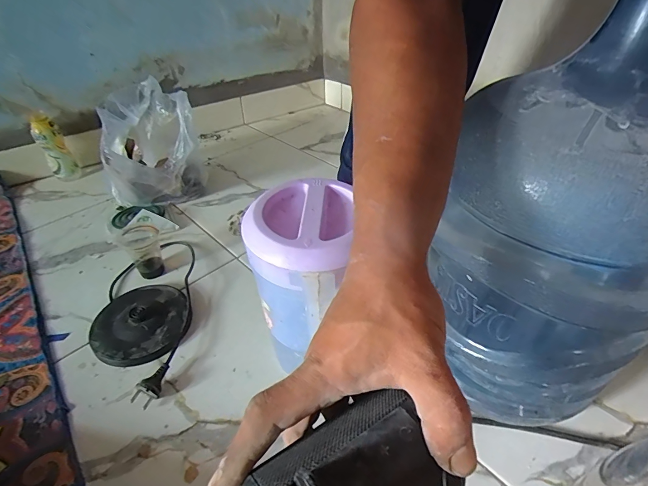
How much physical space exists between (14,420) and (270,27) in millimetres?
1089

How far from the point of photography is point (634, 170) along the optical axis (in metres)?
0.25

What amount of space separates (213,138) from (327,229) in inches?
33.64

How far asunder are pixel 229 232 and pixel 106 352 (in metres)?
0.33

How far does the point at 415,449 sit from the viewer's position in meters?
0.18

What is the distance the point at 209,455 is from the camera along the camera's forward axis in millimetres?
450

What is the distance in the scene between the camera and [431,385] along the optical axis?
0.18 m

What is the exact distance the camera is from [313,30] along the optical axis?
116.4 centimetres

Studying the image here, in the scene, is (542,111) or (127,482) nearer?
(542,111)

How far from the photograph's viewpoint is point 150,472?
0.43 m

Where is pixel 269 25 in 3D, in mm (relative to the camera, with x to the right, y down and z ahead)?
(-160, -643, 1070)

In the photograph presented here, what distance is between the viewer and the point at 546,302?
1.126 ft

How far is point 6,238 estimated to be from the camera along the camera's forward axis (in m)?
0.81

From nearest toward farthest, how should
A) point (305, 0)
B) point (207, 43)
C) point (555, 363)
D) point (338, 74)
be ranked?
point (555, 363), point (207, 43), point (305, 0), point (338, 74)

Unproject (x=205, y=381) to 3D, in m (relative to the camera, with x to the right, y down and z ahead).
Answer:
(-0.171, 0.200, 0.523)

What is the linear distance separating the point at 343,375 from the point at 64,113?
1092 mm

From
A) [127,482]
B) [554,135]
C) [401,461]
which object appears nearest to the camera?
[401,461]

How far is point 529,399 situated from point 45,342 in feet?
2.32

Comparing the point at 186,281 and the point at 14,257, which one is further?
the point at 14,257

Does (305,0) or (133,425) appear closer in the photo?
(133,425)

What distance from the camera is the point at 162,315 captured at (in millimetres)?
592

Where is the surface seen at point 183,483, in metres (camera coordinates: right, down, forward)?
(-0.165, 0.283, 0.427)

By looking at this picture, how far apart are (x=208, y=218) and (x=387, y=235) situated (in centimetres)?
69.4
